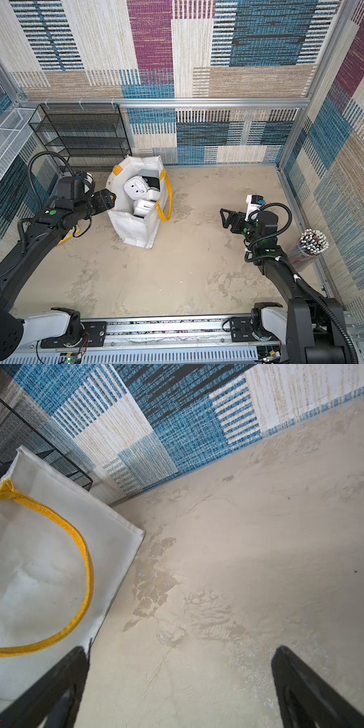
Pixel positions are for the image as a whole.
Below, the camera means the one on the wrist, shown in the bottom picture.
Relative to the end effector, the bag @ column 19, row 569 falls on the left.
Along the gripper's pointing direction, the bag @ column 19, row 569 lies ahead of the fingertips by 18.6 centimeters.
